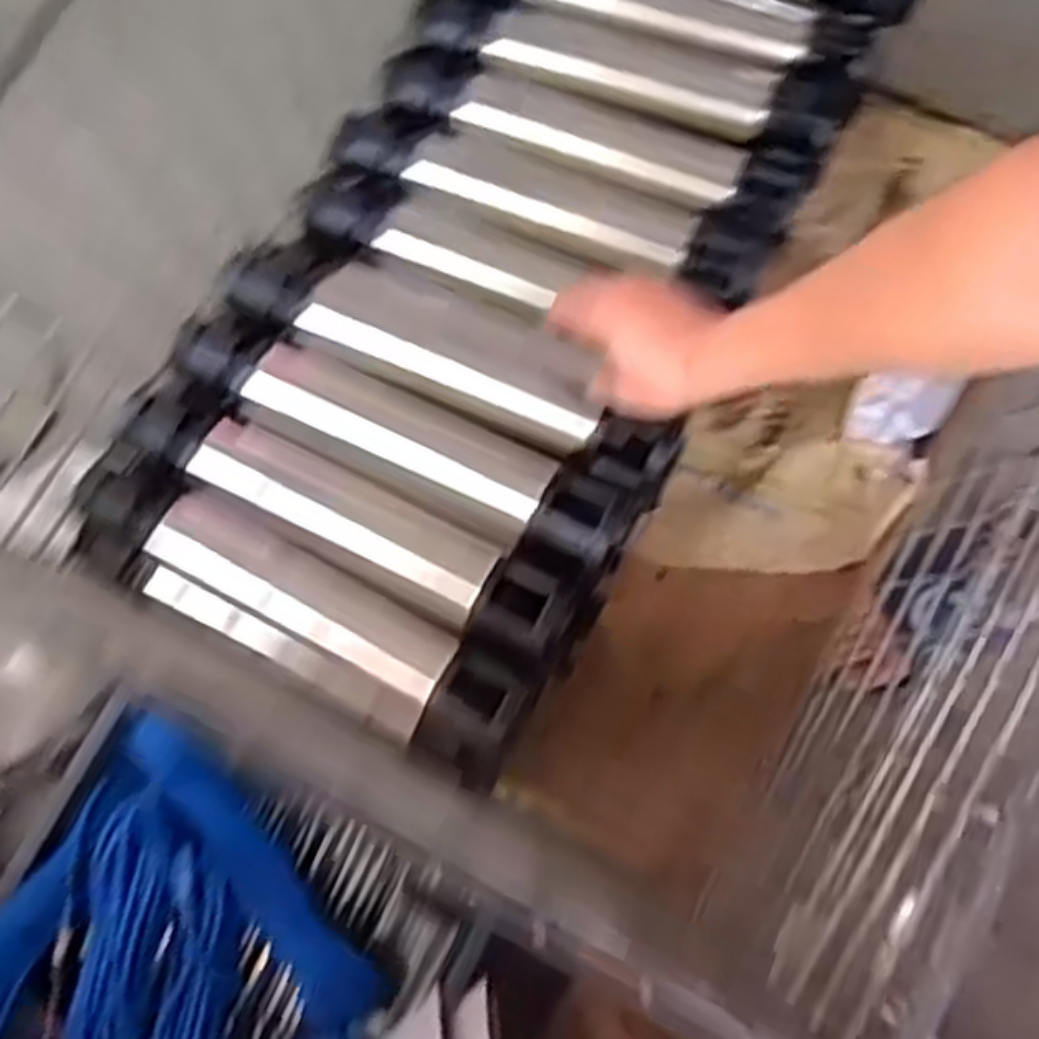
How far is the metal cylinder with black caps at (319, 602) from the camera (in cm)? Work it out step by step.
Edge pixels: (156, 529), (433, 689)
Physical size ≈ 22.9 cm
Size in the image = sqrt((433 - 156)^2 + (689 - 529)^2) = 320 px
Focal length ≈ 1060 px
Depth = focal length * physical size / size in the image = 1060 * 22.9 / 320 = 75.9 cm
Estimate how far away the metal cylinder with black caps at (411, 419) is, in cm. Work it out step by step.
Edge pixels: (250, 375), (536, 505)
Physical size ≈ 22.9 cm
Size in the image = sqrt((536 - 250)^2 + (505 - 375)^2) = 314 px
Depth = focal length * physical size / size in the image = 1060 * 22.9 / 314 = 77.3 cm
